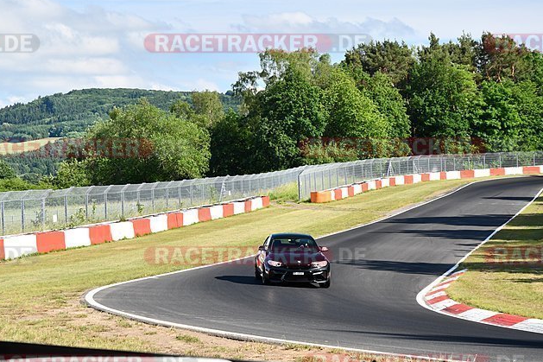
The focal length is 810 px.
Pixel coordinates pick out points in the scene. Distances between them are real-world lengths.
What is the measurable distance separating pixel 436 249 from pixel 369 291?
9.79m

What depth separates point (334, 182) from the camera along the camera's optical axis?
60156 mm

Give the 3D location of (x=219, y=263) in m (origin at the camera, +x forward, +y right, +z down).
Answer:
(24.90, -1.59, 2.51)

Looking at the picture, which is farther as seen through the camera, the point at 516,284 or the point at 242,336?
the point at 516,284

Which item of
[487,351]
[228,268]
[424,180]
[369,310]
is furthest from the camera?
[424,180]

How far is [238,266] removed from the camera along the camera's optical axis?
78.8 feet

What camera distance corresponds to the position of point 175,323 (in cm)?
1412

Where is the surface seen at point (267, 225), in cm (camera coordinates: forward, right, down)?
(3929, -21, 213)

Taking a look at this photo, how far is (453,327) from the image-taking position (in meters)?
14.0

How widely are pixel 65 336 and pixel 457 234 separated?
74.2ft

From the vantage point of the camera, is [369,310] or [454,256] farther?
[454,256]

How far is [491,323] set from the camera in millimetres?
14629

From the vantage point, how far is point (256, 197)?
51357 mm

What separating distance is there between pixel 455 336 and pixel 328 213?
31.7 m

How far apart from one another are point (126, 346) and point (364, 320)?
462 centimetres

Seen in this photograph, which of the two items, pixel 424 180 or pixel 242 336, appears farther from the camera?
pixel 424 180

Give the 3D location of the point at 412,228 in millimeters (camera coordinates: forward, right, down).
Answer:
(35049, 6041, 2038)

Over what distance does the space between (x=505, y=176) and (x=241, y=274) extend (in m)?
61.0

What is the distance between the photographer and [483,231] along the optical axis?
1333 inches

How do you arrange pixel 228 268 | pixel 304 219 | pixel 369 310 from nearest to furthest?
1. pixel 369 310
2. pixel 228 268
3. pixel 304 219

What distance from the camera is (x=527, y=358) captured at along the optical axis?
11.2m

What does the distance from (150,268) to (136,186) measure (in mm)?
14592

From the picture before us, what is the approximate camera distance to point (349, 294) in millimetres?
18583
